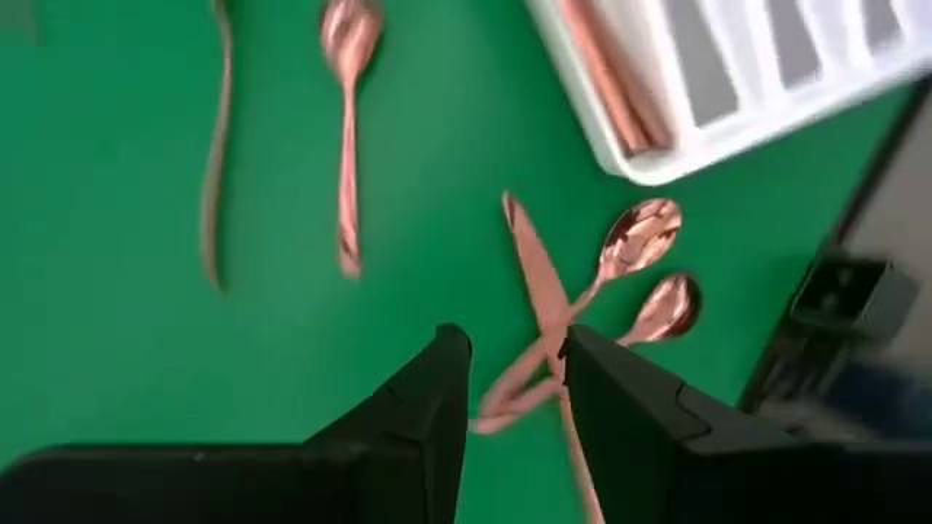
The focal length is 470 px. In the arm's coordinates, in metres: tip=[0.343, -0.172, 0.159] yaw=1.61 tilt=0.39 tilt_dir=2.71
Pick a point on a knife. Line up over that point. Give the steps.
Knife: at (532, 277)
Where the gripper would land: (436, 299)
Offset right in the picture: about 0.057 m
Offset up in the picture: about 0.012 m
Picture right, in the arm's axes = (cos(yaw), sin(yaw)) = (cos(1.61), sin(1.61)) = (-0.039, 0.999)
Picture up, in the arm's axes = (-sin(yaw), cos(yaw)) = (-0.999, -0.039)
Move = offset right * picture right + offset up * picture up = 0.057 * (-0.039, 0.999) + 0.012 * (-0.999, -0.039) = (-0.014, 0.056) m
Goal = tip + move = (0.343, -0.172) + (-0.014, 0.056) = (0.329, -0.116) m
Distance to move = sqrt((-0.014)^2 + 0.056^2) = 0.058 m
Already lined up (within 0.02 m)? 0.058 >= 0.02, so no
